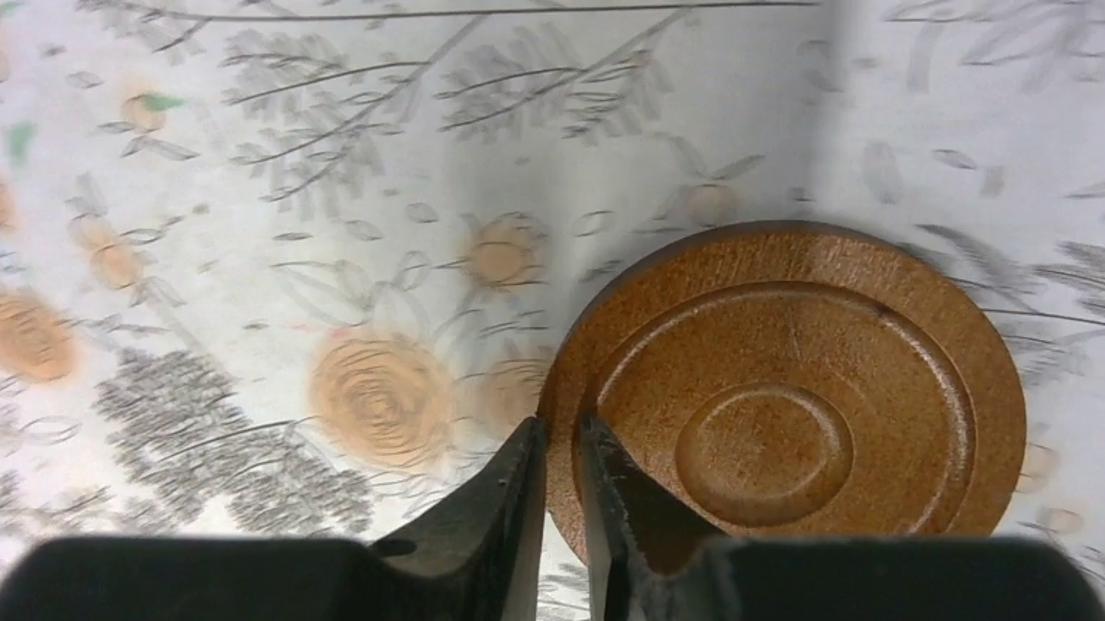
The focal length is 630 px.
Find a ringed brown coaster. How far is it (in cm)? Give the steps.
Pixel: (792, 369)
Edges: (542, 399), (1014, 368)
Apparent span = √((1014 − 542)² + (399 − 368)²) = 473 px
Actual span ≈ 10.2 cm
Depth = focal length × actual span ÷ apparent span = 630 × 10.2 ÷ 473 = 13.6 cm
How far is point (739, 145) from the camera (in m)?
0.129
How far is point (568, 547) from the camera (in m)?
0.178
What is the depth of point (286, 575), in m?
0.033
